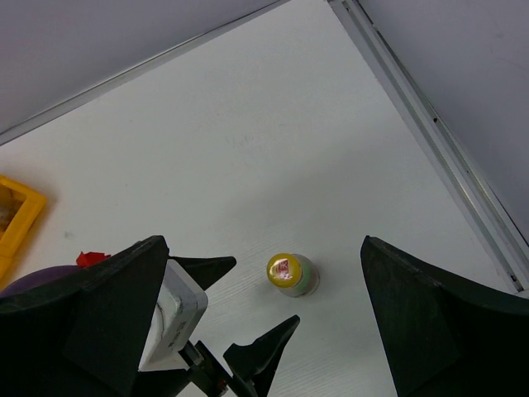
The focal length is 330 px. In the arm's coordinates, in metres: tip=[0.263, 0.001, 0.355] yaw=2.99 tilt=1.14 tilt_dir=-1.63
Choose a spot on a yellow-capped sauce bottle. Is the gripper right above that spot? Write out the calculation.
Yellow-capped sauce bottle: pixel (291, 272)
Where the gripper would land: (300, 267)
Offset right in the picture ≈ -0.008 m
Offset up in the picture ≈ -0.005 m
Picture right, in the arm's axes = (cos(yaw), sin(yaw)) = (cos(2.99), sin(2.99)) = (-0.989, 0.151)
Picture up, in the arm's axes = (-sin(yaw), cos(yaw)) = (-0.151, -0.989)
Move = offset right * picture right + offset up * picture up = -0.008 * (-0.989, 0.151) + (-0.005) * (-0.151, -0.989) = (0.009, 0.004) m
New position = tip + move = (0.263, 0.001) + (0.009, 0.004) = (0.272, 0.005) m
Distance to move = sqrt(0.009^2 + 0.004^2) = 0.010 m
Lined up (within 0.02 m)? 0.010 < 0.02, so yes
